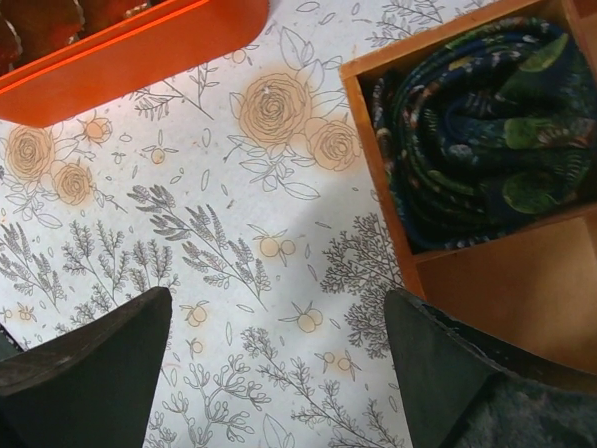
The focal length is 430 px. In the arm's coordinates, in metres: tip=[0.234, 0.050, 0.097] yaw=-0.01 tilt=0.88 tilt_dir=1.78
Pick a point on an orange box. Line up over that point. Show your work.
Orange box: at (185, 32)
Going straight down, the gripper lands at: (323, 273)
Gap right in the image ≈ -0.063 m
Gap up in the image ≈ 0.124 m
Image right, in the arm's axes = (cos(yaw), sin(yaw)) = (cos(-0.01), sin(-0.01)) = (1.000, -0.010)
Image up, in the arm's axes = (-sin(yaw), cos(yaw)) = (0.010, 1.000)
Move = gap right · image right + gap up · image up = -0.063 · (1.000, -0.010) + 0.124 · (0.010, 1.000) = (-0.062, 0.125) m
Target = tip + move = (0.234, 0.050) + (-0.062, 0.125) = (0.172, 0.175) m
Distance to move = √((-0.062)² + 0.125²) = 0.140 m
Lined up to begin with (within 0.02 m)? 0.140 ≥ 0.02, so no
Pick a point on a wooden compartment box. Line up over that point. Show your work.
Wooden compartment box: at (559, 287)
Going straight down, the gripper lands at: (323, 273)
Gap right in the image ≈ 0.116 m
Gap up in the image ≈ -0.005 m
Image right, in the arm's axes = (cos(yaw), sin(yaw)) = (cos(-0.01), sin(-0.01)) = (1.000, -0.010)
Image up, in the arm's axes = (-sin(yaw), cos(yaw)) = (0.010, 1.000)
Move = gap right · image right + gap up · image up = 0.116 · (1.000, -0.010) + (-0.005) · (0.010, 1.000) = (0.116, -0.006) m
Target = tip + move = (0.234, 0.050) + (0.116, -0.006) = (0.350, 0.044) m
Distance to move = √(0.116² + (-0.006)²) = 0.116 m
Lined up to begin with (within 0.02 m)? 0.116 ≥ 0.02, so no
